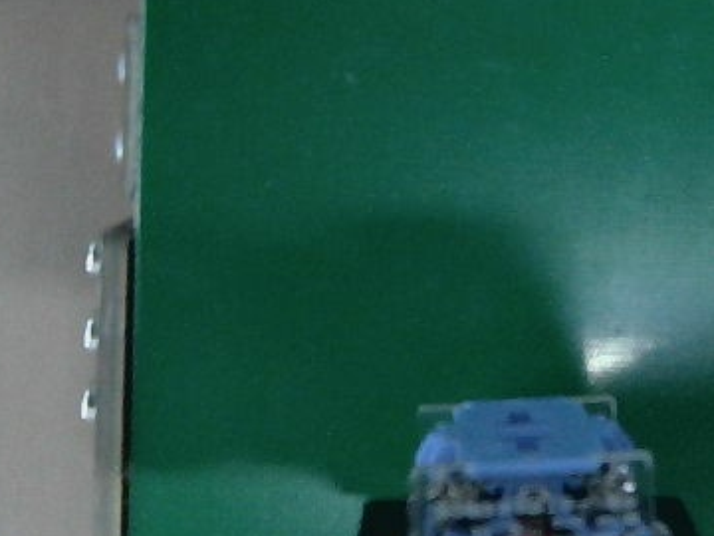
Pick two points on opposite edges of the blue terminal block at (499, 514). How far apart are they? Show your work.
Real size ≈ 3.6 cm
Edges: (409, 519), (648, 508)
Size in the image = √((648 - 409)² + (519 - 508)²) = 239 px
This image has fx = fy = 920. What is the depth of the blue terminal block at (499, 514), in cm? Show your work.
Distance from the camera = focal length · real size / size in the image = 920 · 3.6 / 239 = 13.9 cm
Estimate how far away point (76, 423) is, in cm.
24.3
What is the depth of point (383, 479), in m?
0.18
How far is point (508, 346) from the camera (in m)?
0.18
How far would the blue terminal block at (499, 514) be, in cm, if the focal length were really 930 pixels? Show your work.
Distance from the camera = focal length · real size / size in the image = 930 · 3.6 / 239 = 14.0 cm
